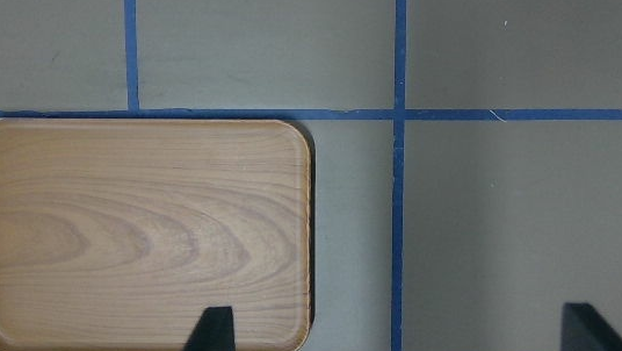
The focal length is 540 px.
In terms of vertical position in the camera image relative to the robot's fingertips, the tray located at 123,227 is further up.
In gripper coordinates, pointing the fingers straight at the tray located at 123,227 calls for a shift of 228 mm left and 75 mm down.
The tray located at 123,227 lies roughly 409 mm from the fingertips.
